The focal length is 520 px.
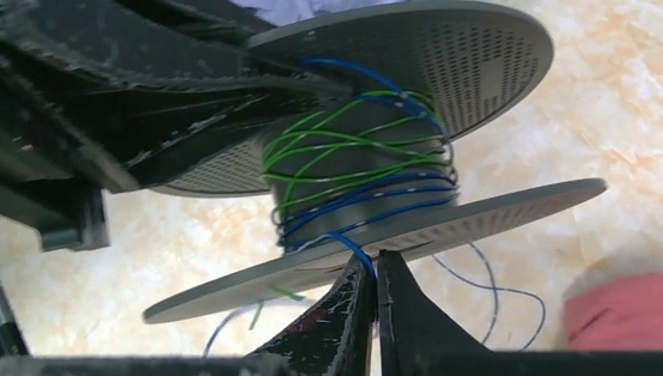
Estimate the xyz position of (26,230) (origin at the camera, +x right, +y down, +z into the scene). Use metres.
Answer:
(-0.292, 0.041, 0.537)

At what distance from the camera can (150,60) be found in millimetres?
123

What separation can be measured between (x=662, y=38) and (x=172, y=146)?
464 millimetres

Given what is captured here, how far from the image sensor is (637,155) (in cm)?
42.1

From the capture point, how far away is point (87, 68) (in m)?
0.106

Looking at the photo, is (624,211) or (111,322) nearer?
(624,211)

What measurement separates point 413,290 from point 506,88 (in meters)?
0.156

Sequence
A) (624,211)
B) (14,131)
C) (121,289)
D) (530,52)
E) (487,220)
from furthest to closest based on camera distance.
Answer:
(121,289) > (624,211) > (530,52) > (487,220) > (14,131)

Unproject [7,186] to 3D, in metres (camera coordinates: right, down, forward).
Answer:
(-0.071, 0.000, 0.123)

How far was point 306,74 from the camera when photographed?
167 mm

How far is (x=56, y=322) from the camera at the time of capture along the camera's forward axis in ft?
1.653

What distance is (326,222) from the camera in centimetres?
19.6

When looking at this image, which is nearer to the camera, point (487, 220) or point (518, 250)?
point (487, 220)

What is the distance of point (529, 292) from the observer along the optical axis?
0.414 meters

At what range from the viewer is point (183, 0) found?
0.456 feet

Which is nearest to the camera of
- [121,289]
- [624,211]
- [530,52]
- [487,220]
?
[487,220]

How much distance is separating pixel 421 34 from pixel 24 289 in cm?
49.7

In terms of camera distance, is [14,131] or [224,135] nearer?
[14,131]

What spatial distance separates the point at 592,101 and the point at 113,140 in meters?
0.422

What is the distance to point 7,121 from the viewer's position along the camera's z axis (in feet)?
0.334

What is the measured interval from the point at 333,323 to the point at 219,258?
1.341ft

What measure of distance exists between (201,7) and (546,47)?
131 millimetres

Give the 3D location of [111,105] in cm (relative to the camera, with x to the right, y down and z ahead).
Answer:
(-5.7, -2.2, 14.4)
